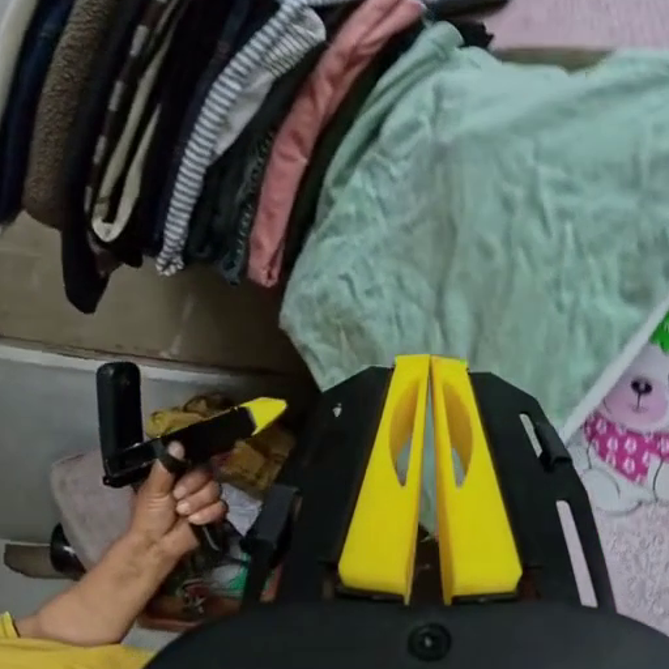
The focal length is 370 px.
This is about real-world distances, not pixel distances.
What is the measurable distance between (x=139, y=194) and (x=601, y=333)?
19.59 inches

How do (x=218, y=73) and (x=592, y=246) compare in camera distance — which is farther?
(x=218, y=73)

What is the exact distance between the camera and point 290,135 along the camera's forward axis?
1.435 feet

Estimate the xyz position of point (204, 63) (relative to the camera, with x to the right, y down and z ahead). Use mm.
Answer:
(-155, -290, 336)

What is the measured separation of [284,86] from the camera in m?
0.392

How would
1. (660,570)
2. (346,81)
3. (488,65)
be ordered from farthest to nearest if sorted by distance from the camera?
(346,81)
(488,65)
(660,570)

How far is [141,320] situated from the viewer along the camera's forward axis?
1.976 metres

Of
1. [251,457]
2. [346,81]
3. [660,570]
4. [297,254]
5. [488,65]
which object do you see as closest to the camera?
[660,570]

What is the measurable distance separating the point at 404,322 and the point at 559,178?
171 millimetres

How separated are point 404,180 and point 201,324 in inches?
77.98

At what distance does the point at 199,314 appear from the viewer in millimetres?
2085

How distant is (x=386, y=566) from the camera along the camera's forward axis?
5.8cm

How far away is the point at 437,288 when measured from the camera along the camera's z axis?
29.2 cm

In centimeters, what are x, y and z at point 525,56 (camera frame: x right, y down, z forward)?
(19.8, -32.4, 31.5)

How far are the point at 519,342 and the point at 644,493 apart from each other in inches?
6.15

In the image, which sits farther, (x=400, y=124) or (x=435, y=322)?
(x=400, y=124)

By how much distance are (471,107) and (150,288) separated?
1914mm

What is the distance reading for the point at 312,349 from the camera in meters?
0.439

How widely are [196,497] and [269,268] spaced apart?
327mm

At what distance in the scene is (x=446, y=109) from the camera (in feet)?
1.055

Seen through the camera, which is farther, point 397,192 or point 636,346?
point 397,192

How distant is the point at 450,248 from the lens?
28.4cm

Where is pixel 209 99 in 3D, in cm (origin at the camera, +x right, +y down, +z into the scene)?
(-15.0, -25.8, 36.4)
